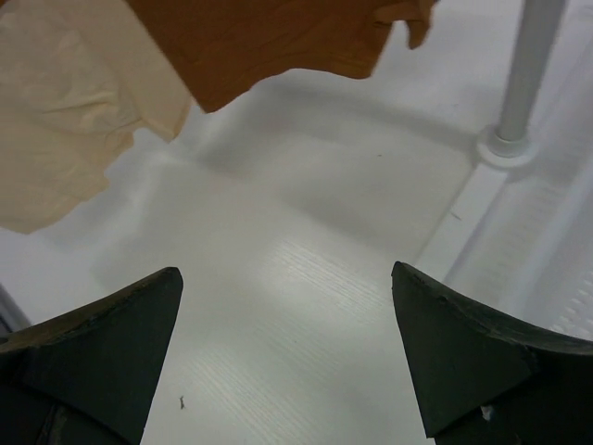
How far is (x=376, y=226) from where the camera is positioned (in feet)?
1.281

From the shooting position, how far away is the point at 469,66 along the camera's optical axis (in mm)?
427

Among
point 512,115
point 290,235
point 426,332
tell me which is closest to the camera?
point 426,332

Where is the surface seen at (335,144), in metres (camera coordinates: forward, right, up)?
(0.444, 0.046, 0.098)

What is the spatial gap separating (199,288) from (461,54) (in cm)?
41.9

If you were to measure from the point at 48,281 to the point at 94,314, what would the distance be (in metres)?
0.512

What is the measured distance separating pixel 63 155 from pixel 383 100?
1.212ft

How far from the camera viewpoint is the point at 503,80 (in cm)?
40.8

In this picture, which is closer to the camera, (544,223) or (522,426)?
(522,426)

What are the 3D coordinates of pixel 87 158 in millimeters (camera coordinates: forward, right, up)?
(411, -238, 76)

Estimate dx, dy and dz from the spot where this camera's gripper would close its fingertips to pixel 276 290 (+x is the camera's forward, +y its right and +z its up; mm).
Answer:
(250, -18, -52)

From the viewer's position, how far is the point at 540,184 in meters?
0.353

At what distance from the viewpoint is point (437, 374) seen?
0.101 metres

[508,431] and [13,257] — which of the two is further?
[13,257]

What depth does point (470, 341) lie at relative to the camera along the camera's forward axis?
0.266 feet

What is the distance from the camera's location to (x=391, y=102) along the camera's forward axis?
44.2 centimetres

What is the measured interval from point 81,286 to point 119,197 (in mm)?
131

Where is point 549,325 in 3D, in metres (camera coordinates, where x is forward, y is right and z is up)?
(0.308, 0.214, -0.086)

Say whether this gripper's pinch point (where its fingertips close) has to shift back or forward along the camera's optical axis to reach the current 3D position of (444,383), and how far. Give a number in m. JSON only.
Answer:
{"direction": "back", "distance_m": 0.052}

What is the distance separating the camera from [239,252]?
1.409ft

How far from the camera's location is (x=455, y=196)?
1.235 feet

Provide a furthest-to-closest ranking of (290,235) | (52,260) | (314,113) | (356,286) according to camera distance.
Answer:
(52,260)
(314,113)
(290,235)
(356,286)

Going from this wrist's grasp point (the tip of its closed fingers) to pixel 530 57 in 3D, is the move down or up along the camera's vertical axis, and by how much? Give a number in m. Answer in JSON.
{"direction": "up", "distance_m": 0.139}

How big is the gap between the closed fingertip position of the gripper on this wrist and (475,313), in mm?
77

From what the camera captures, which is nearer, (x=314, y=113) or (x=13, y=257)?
(x=314, y=113)

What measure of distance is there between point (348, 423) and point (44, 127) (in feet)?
1.357

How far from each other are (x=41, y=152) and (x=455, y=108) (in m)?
0.450
